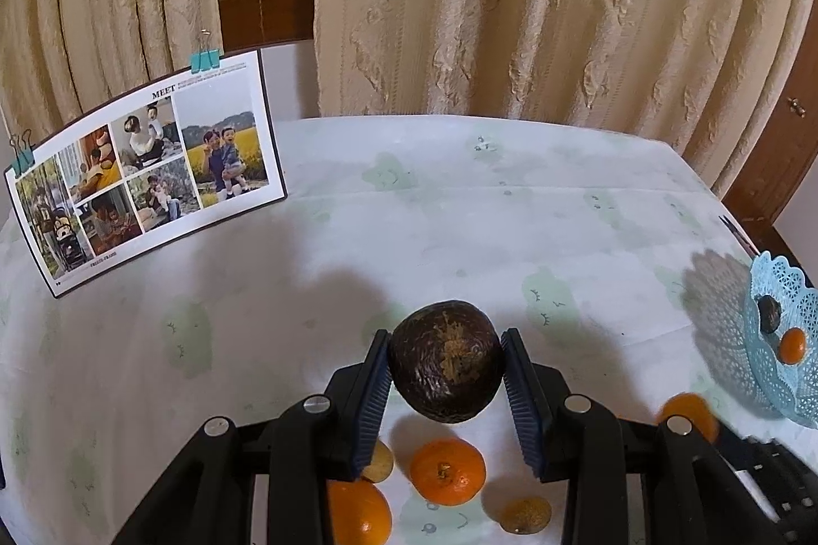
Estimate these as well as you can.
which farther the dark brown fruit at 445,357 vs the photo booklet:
the photo booklet
